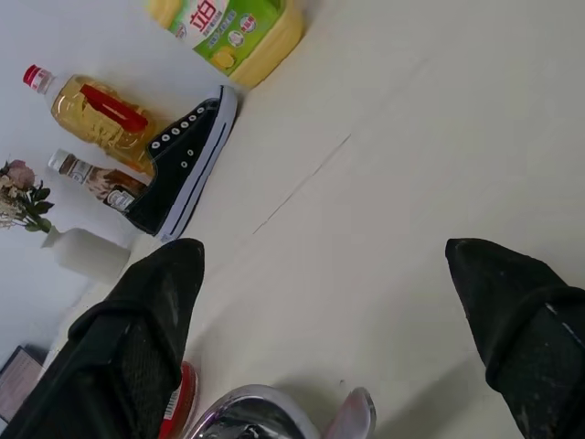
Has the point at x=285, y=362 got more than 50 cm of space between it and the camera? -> no
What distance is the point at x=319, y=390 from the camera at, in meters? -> approximately 0.168 m
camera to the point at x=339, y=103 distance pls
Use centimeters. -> approximately 31.0 cm
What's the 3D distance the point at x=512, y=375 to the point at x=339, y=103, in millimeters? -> approximately 271 mm
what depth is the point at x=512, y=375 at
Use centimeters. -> approximately 7.3 cm
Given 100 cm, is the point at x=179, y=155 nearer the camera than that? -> yes
